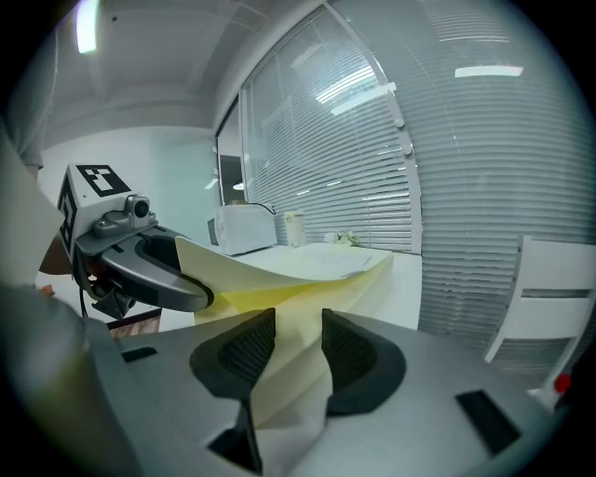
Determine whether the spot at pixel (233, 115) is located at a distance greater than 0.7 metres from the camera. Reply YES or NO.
YES
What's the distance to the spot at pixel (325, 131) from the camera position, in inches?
21.4 inches
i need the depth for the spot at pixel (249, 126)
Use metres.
0.981 metres
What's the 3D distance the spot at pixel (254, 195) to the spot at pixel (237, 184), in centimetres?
103.2 centimetres
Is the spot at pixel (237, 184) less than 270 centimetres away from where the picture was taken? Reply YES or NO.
YES
